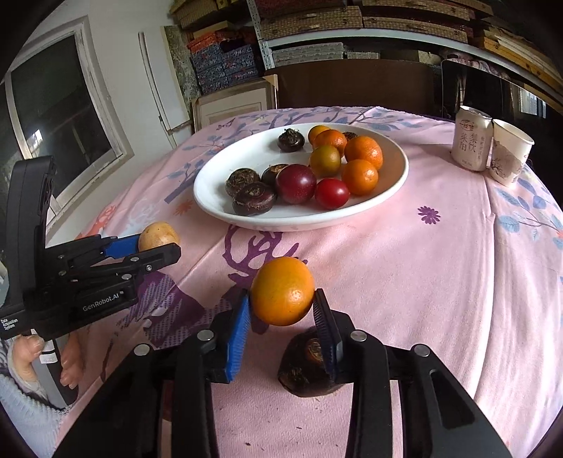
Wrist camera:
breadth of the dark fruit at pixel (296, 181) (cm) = 3.8
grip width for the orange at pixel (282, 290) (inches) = 1.4
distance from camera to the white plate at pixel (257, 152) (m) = 0.322
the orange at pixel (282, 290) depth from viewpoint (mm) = 109
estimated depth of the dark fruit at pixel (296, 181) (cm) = 19.3
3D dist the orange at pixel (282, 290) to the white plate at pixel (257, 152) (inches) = 10.7
